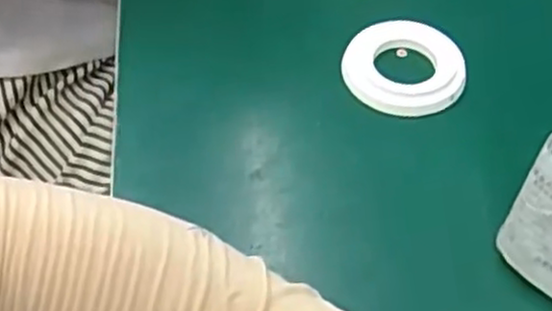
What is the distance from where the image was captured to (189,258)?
30.5 cm

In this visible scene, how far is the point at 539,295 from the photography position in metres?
0.363

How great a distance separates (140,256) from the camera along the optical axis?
0.986 feet

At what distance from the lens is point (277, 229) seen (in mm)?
386

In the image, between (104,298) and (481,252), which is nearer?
(104,298)

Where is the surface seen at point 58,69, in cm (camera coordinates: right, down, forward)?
(-18.6, -7.3, 64.8)

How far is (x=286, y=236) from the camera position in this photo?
38.5 cm

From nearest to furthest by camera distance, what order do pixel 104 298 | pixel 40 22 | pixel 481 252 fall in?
pixel 104 298 → pixel 481 252 → pixel 40 22

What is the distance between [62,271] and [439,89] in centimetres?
24.3

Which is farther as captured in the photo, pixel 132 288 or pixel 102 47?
pixel 102 47

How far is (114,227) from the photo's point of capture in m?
0.307

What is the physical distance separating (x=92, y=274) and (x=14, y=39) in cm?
36.7

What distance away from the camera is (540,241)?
339mm

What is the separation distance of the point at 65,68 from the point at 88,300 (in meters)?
0.395

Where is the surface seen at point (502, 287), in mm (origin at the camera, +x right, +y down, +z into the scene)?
(113, 65, 370)

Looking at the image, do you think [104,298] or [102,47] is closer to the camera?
[104,298]

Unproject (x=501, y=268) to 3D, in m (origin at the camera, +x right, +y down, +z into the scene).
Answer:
(0.113, 0.057, 0.375)

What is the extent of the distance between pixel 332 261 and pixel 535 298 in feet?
0.331

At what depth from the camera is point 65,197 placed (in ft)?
1.040

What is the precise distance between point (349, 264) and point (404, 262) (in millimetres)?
28

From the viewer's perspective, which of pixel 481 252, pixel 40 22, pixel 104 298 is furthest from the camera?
pixel 40 22

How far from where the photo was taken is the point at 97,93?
67.3 centimetres

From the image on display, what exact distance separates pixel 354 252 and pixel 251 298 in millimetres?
96
